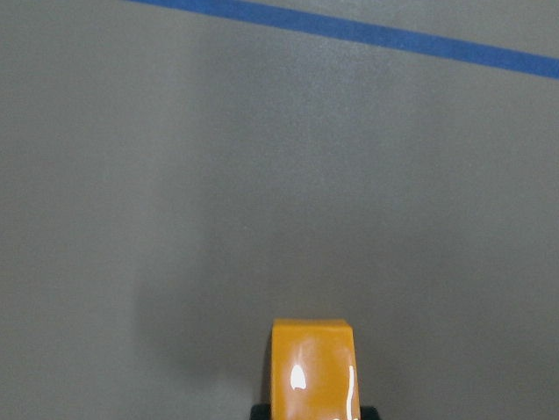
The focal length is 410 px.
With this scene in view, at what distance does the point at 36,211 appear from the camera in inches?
7.05

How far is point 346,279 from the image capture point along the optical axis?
0.177 meters

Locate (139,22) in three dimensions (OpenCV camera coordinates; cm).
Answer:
(-6.5, -8.7, 18.9)

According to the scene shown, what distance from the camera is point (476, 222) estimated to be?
180mm

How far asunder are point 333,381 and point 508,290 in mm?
91

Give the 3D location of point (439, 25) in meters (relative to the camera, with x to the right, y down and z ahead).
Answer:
(0.075, -0.086, 0.189)

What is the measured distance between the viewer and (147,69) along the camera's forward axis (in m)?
0.186

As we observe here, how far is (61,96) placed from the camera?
0.185 metres

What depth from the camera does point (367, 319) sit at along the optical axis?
0.175 meters

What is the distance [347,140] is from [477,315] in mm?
96

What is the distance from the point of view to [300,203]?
180 millimetres

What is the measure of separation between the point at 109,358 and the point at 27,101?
0.395 feet

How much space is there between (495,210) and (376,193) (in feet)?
0.177

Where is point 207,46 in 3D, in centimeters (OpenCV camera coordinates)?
(-3.3, -7.6, 18.8)

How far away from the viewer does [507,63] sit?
0.188 m

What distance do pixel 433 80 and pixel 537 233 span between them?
8.3 cm

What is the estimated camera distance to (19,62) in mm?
186

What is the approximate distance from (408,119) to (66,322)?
0.574 ft
